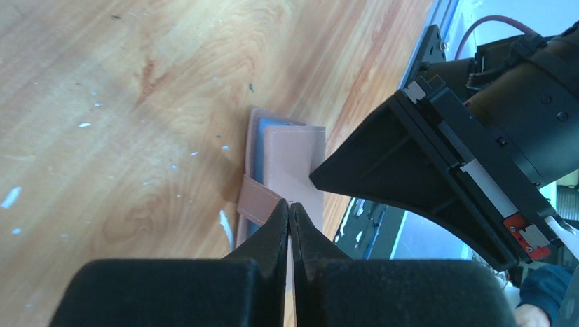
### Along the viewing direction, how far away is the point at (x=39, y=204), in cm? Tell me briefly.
The point at (x=39, y=204) sits 12.3 cm from the camera.

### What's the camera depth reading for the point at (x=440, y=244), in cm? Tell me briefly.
The scene depth at the point at (x=440, y=244) is 51.0 cm.

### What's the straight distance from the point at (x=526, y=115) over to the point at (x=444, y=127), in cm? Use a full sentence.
The Euclidean distance from the point at (x=526, y=115) to the point at (x=444, y=127) measures 3.3 cm.

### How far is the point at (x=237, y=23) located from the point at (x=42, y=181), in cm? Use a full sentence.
A string stretched from the point at (x=237, y=23) to the point at (x=42, y=181) would measure 13.4 cm.

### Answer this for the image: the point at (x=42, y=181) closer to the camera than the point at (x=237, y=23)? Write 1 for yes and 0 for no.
1

